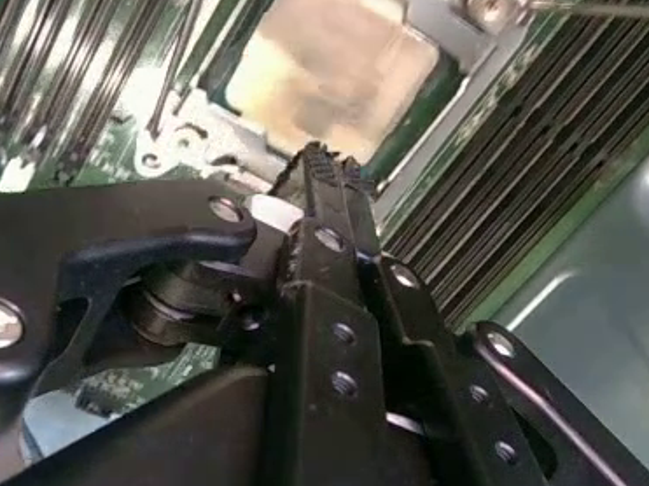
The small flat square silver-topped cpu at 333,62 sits 17.2cm from the camera.
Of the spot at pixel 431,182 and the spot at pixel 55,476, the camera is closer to the spot at pixel 55,476.
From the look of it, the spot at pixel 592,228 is 21.0cm from the camera.
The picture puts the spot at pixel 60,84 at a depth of 17.4cm.
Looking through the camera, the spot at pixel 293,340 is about 8.7cm away.
